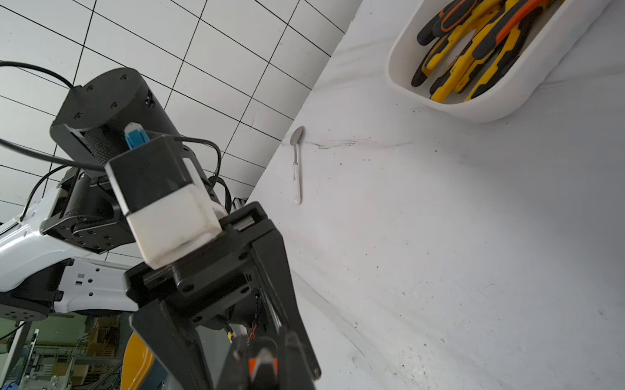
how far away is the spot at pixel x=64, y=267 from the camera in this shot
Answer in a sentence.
The camera is separated from the spot at pixel x=64, y=267 by 0.345 metres.
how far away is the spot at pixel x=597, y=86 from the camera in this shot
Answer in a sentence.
The camera is separated from the spot at pixel x=597, y=86 by 0.302 metres.
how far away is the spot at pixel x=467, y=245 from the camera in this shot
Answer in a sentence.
The camera is separated from the spot at pixel x=467, y=245 by 0.343 metres.
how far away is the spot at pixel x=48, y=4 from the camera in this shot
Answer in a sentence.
The camera is separated from the spot at pixel x=48, y=4 by 0.423 metres.
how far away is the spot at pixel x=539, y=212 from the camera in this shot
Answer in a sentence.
The camera is separated from the spot at pixel x=539, y=212 by 0.307 metres.
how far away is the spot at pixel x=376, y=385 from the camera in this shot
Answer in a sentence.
The camera is separated from the spot at pixel x=376, y=385 by 0.373 metres.
